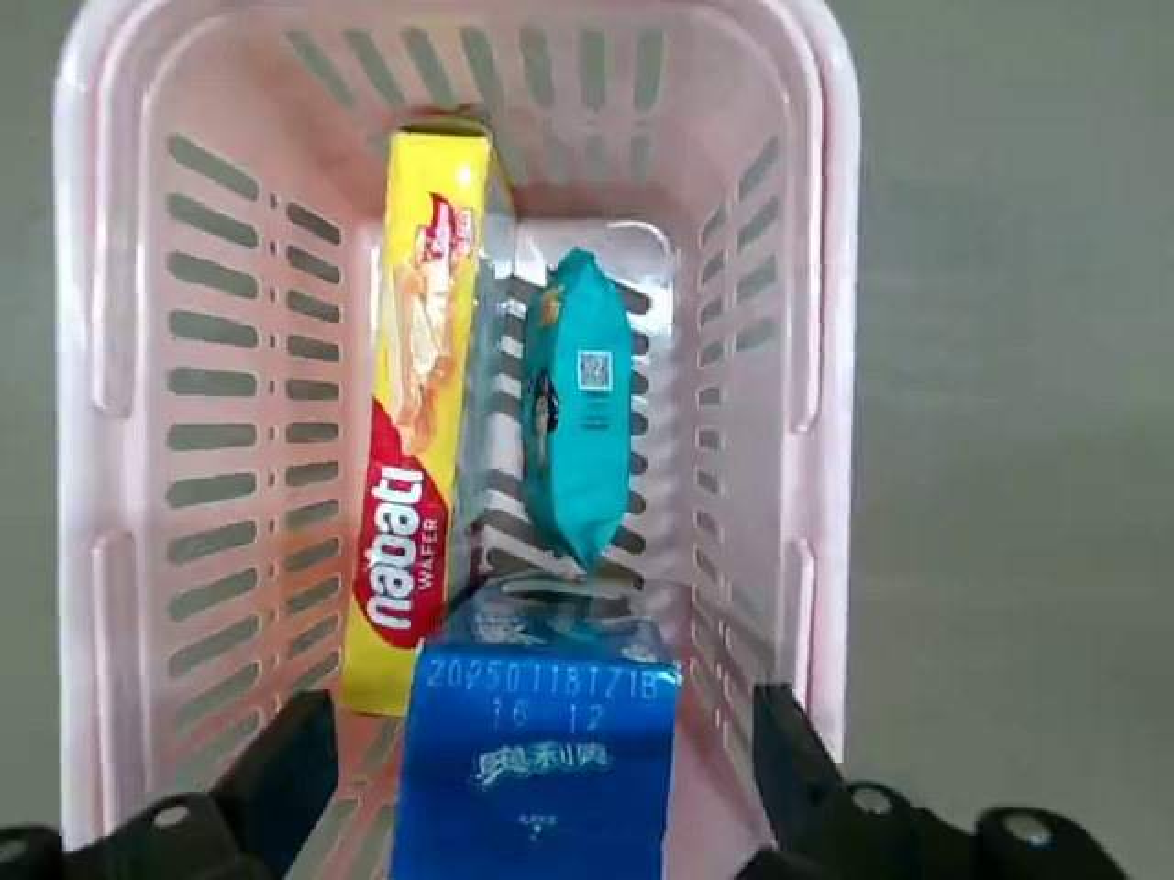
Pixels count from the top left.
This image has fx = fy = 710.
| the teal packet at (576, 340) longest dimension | 118 millimeters. |
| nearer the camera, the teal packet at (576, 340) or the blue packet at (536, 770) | The blue packet. |
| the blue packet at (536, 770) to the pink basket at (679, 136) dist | 208 millimeters. |
